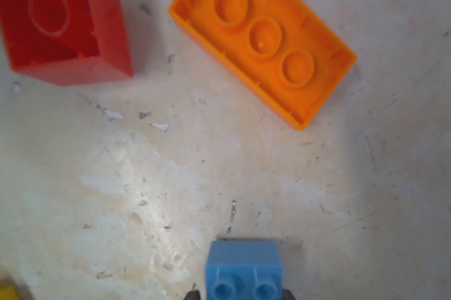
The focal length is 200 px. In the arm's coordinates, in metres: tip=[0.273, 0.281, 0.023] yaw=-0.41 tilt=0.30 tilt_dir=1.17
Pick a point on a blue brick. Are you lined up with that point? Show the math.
Blue brick: at (243, 257)
Spot straight below the gripper: (241, 294)
Offset right in the picture ~ 0.000 m
Offset up in the picture ~ 0.022 m
Picture right, in the arm's axes = (cos(yaw), sin(yaw)) = (cos(-0.41), sin(-0.41)) = (0.917, -0.399)
Picture up, in the arm's axes = (-sin(yaw), cos(yaw)) = (0.399, 0.917)
Move = offset right * picture right + offset up * picture up = 0.000 * (0.917, -0.399) + 0.022 * (0.399, 0.917) = (0.009, 0.020) m
New position = tip + move = (0.273, 0.281) + (0.009, 0.020) = (0.282, 0.301) m
Length of the move = sqrt(0.009**2 + 0.020**2) = 0.022 m
Lined up (within 0.02 m)? 0.022 >= 0.02, so no
